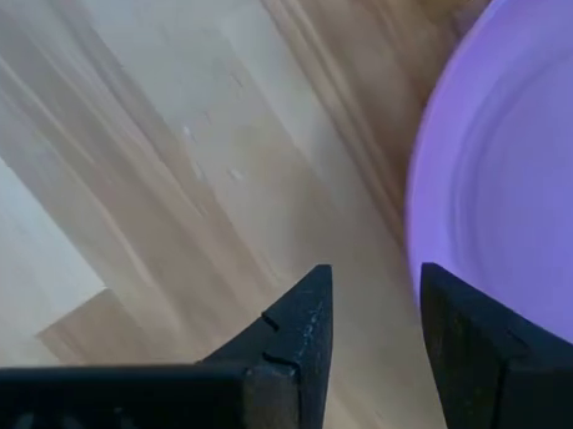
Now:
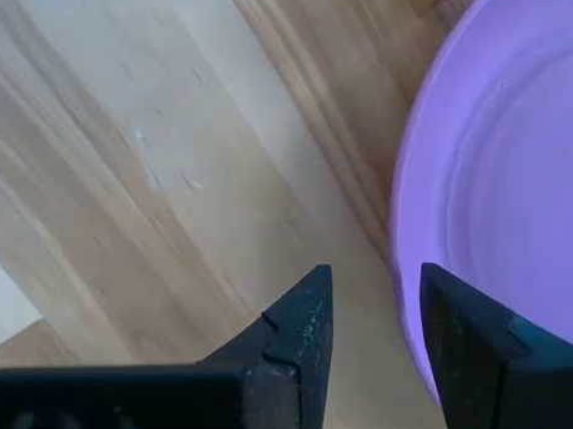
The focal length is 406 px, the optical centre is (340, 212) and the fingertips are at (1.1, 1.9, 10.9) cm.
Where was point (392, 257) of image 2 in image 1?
[407, 242]
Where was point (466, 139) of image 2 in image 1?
[473, 134]
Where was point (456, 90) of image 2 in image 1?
[465, 91]
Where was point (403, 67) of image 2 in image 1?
[418, 69]
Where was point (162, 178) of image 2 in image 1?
[206, 169]
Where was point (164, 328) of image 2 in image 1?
[210, 300]
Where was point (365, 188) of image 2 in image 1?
[383, 180]
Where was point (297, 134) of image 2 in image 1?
[324, 130]
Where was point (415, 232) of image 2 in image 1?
[427, 219]
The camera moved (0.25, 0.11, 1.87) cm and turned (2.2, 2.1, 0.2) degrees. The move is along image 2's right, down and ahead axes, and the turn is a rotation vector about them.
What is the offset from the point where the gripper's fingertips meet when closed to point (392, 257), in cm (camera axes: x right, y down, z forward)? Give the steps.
Same point in image 1: (407, 242)
Lens distortion: small
With the camera's turn undone = (407, 242) rotated by (-2.2, -2.1, -0.2) degrees = (392, 257)
Shift in x = 392 - 392 = 0 px, too small to triangulate
Depth ≈ 12.7 cm
Right of the camera = (x - centre x) · depth / focal length = (392 - 340) · 12.7 / 406 = 1.6 cm
Down from the camera = (y - centre y) · depth / focal length = (257 - 212) · 12.7 / 406 = 1.4 cm
Offset = (right, down, depth) - fingertips = (1.6, 1.4, 12.7) - (1.1, 1.9, 10.9) = (0.5, -0.5, 1.8) cm
If I closed now, would that point be between the fingertips? no
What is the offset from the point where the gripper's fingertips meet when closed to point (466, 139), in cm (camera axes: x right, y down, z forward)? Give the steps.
Same point in image 1: (473, 134)
Lens distortion: small
With the camera's turn undone = (473, 134) rotated by (-2.2, -2.1, -0.2) degrees = (456, 150)
Shift in y = 150 - 139 = 11 px
Pixels from centre = 150 - 212 = -62 px
Depth = (focal length · move down - pixels from centre · move ahead) / shift = (406 · 0.11 - (-62) · 1.87) / 11 = (44.66 - (-115.94)) / 11 = 160.6 / 11 = 14.6 cm
Right of the camera = (x - centre x) · depth / focal length = (466 - 340) · 14.6 / 406 = 4.5 cm
Down from the camera = (y - centre y) · depth / focal length = (139 - 212) · 14.6 / 406 = -2.6 cm
Offset = (right, down, depth) - fingertips = (4.5, -2.6, 14.6) - (1.1, 1.9, 10.9) = (3.4, -4.5, 3.7) cm
If I closed now, would that point be between the fingertips? no
